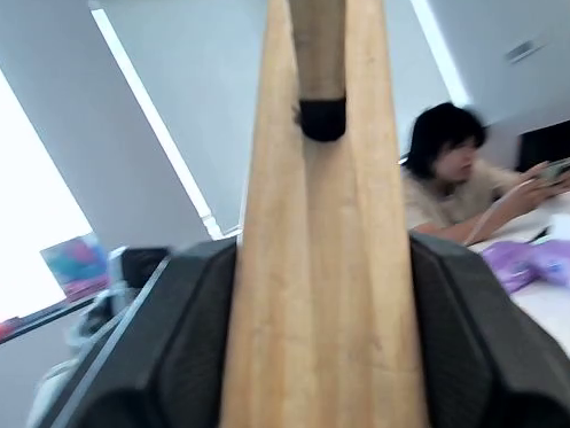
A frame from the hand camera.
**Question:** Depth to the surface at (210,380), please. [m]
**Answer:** 0.069

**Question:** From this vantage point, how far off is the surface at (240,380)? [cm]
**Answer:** 7.2

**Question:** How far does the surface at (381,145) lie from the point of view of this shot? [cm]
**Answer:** 9.0

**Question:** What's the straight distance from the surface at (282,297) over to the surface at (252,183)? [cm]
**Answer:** 3.0

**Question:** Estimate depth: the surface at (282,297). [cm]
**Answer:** 7.7

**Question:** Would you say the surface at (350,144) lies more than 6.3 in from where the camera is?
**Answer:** no

